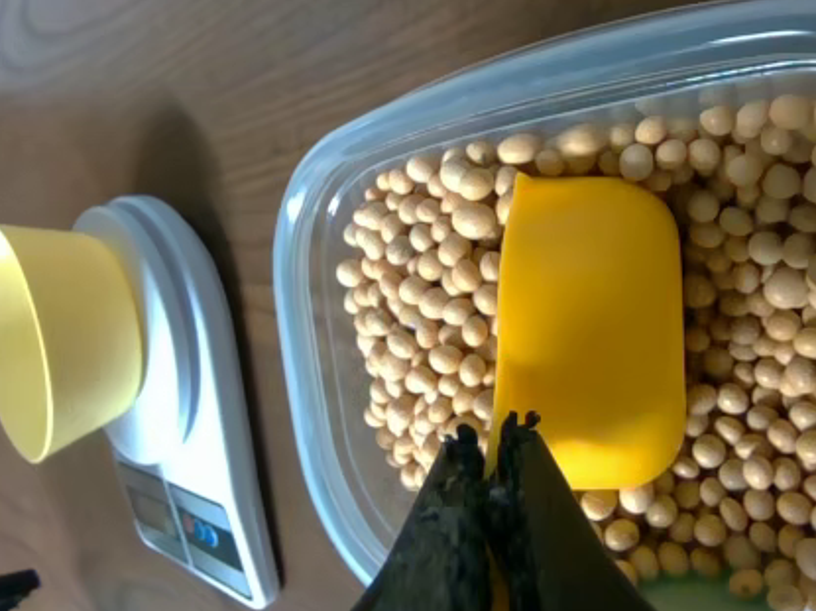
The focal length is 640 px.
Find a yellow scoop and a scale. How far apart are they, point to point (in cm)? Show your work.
Yellow scoop: pixel (588, 364), depth ~ 11.0 cm
Scale: pixel (183, 431), depth ~ 32.3 cm
Gap in the image plane ~ 18.0 cm
Depth gap = 32.3 - 11.0 = 21.3 cm
Straight-line distance = sqrt(gap in the image plane**2 + depth gap**2) = sqrt(18.0**2 + 21.3**2) = 27.9 cm
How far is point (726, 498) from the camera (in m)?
0.126
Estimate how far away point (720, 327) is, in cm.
12.2
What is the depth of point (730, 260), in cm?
11.8
